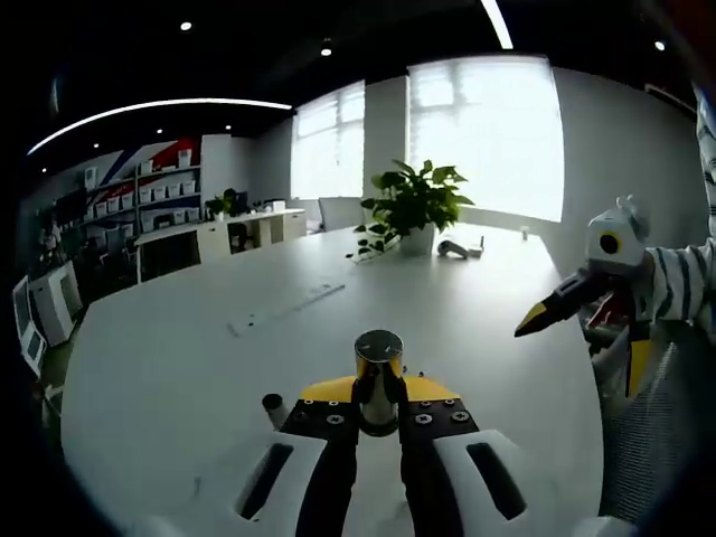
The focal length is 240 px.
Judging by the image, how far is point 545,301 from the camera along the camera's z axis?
0.223m

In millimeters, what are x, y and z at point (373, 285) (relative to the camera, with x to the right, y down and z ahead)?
(-3, 29, 593)

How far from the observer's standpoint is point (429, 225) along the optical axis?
83.7 centimetres

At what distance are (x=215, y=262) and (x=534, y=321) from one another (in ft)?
3.184

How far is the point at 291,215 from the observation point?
3101mm

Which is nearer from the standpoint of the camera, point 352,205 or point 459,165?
point 352,205

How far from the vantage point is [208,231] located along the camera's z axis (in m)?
2.208

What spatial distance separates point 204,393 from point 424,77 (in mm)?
3258

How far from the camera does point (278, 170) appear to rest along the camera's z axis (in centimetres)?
416.7

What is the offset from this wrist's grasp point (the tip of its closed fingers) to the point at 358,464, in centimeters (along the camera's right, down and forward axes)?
(-1.9, 12.3, 5.6)

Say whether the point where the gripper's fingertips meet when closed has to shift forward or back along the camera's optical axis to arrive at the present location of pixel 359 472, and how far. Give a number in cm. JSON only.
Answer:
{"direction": "forward", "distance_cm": 4.7}

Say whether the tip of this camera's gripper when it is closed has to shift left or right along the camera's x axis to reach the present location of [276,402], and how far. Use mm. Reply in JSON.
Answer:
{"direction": "left", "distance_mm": 88}

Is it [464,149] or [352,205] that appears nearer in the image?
[352,205]

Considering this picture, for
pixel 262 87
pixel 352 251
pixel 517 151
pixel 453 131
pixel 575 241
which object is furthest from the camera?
pixel 262 87

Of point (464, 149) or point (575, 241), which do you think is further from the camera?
point (464, 149)

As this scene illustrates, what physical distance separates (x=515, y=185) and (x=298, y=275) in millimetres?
2288

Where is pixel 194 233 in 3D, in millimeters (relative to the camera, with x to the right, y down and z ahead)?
(-2321, -526, 2369)

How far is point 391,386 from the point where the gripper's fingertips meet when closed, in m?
0.023

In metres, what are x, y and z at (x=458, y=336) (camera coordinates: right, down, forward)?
(0.145, 0.108, 0.384)

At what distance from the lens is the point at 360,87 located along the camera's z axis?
2675mm

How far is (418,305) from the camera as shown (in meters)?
0.490

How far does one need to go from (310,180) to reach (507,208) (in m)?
3.083

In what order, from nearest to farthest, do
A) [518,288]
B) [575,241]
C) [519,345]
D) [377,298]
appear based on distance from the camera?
[519,345], [377,298], [518,288], [575,241]

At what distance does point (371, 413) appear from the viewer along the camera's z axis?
103 millimetres

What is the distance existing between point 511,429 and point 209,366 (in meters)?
0.415

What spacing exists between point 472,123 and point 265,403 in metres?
2.776

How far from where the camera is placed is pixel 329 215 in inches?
65.12
